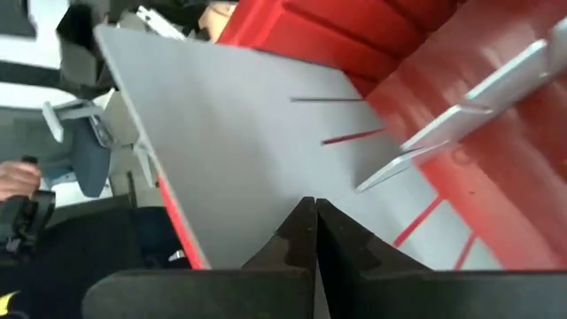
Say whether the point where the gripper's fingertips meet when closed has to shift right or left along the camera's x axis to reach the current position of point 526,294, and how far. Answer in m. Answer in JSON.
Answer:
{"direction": "right", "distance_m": 0.020}

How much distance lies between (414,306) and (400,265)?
0.073 ft

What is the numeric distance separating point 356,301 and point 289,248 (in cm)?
1.8

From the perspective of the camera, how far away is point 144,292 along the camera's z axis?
0.04 metres

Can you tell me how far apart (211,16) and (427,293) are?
57.8 centimetres

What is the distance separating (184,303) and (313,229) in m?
0.05

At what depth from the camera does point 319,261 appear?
0.304 feet

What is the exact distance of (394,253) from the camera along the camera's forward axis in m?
0.07

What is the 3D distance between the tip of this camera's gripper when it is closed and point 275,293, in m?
0.07

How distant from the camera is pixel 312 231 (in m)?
0.08

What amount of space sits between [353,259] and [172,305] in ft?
0.13

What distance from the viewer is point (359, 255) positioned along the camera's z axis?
0.211 ft

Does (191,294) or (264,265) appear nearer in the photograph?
(191,294)

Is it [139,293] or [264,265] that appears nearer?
[139,293]

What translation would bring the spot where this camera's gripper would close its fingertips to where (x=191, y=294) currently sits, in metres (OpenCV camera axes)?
(-0.023, -0.002, -0.073)

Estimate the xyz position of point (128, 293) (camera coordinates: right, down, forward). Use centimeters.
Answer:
(-2.0, 1.7, 3.6)

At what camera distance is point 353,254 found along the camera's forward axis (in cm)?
6.5

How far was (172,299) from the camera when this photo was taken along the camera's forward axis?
3.6cm

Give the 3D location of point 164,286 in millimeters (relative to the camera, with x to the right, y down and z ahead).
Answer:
(-15, 16, 36)

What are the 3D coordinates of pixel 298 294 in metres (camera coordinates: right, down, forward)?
(0.001, 0.017, 0.036)

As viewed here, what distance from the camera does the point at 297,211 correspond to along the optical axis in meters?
0.09

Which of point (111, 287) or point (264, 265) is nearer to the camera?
point (111, 287)

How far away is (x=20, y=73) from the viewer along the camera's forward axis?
0.57 meters
